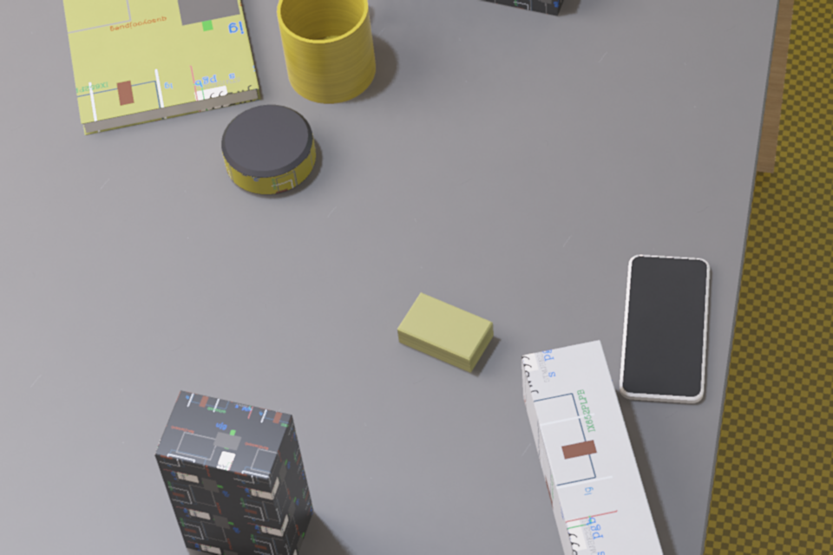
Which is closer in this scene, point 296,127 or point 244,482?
point 244,482

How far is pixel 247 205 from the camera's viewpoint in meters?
1.954

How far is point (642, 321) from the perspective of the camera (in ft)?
6.049

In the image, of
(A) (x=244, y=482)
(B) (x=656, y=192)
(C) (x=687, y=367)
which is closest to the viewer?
(A) (x=244, y=482)

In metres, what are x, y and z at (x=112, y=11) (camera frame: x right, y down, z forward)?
(-0.297, -0.260, 2.077)

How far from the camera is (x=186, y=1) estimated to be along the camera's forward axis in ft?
6.817

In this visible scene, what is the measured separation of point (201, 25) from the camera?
6.754 ft

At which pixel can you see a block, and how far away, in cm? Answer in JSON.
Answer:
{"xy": [445, 332], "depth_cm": 183.3}

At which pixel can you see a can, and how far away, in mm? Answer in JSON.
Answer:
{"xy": [268, 149], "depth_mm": 1945}

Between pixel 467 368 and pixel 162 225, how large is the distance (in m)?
0.326

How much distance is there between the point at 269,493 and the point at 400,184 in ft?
1.395

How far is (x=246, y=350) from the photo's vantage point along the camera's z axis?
1.864 meters

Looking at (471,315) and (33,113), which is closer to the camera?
(471,315)

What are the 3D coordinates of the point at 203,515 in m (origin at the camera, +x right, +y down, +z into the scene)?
(-0.170, 0.190, 1.695)

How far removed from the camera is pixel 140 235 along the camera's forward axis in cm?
194.3

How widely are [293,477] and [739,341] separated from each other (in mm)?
1091

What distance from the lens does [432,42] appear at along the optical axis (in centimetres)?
205.1

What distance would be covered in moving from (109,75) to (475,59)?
35.0 cm

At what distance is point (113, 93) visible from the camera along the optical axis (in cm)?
201.8
